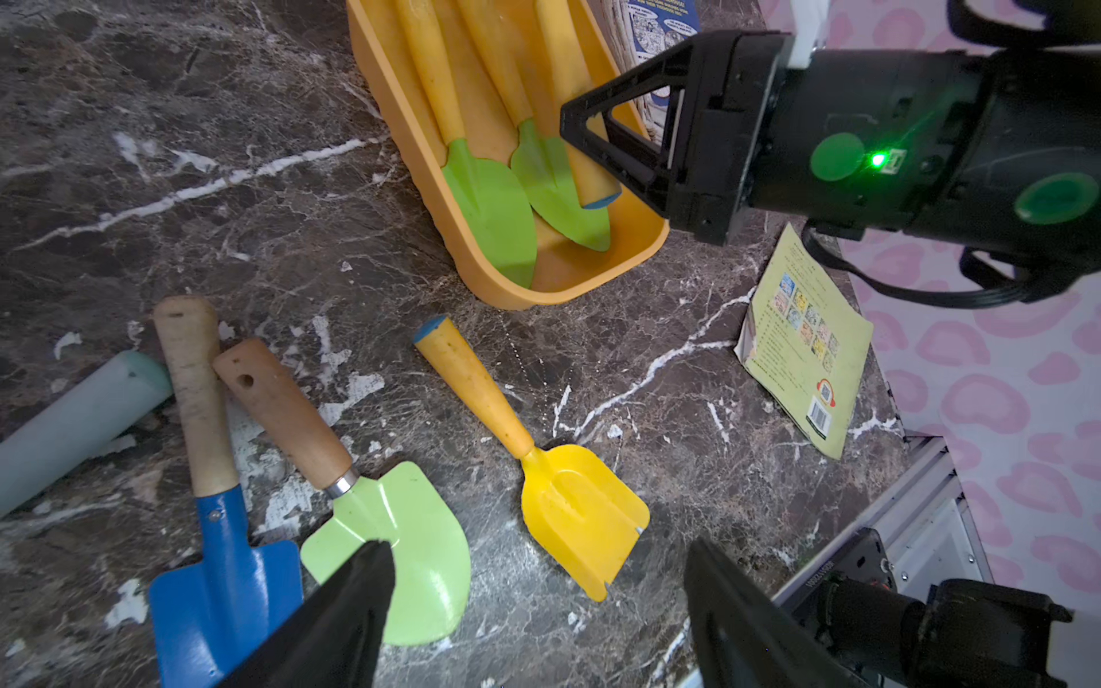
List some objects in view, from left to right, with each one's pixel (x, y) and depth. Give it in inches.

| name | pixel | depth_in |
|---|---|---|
| blue toy shovel | [209, 615] | 7.4 |
| green trowel | [402, 508] | 9.0 |
| green trowel | [495, 206] | 11.1 |
| green trowel | [541, 165] | 12.0 |
| orange plastic bin | [565, 270] | 11.7 |
| yellow toy shovel | [574, 505] | 10.5 |
| yellow toy shovel | [596, 188] | 8.5 |
| yellow booklet | [800, 337] | 16.4 |

